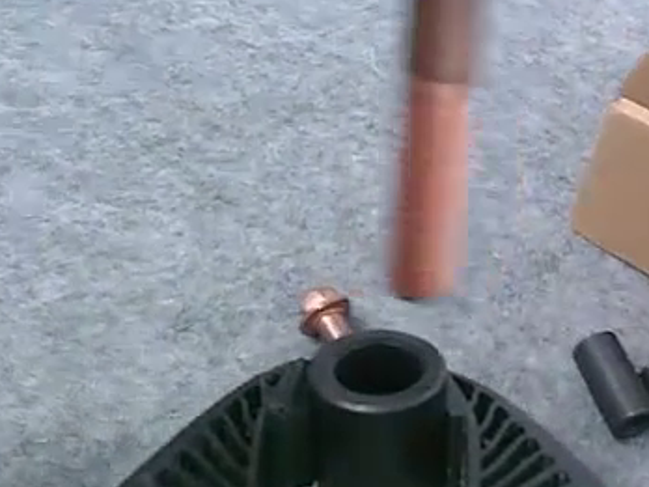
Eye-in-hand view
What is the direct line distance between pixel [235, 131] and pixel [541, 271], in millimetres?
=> 147 millimetres
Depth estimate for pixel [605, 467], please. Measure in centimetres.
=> 27.4 centimetres
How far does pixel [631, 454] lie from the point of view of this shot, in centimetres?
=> 27.8 centimetres
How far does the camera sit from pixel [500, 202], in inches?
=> 14.0 inches
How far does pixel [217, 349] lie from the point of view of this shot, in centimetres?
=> 30.1 centimetres
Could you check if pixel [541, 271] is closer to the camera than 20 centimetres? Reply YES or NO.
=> NO
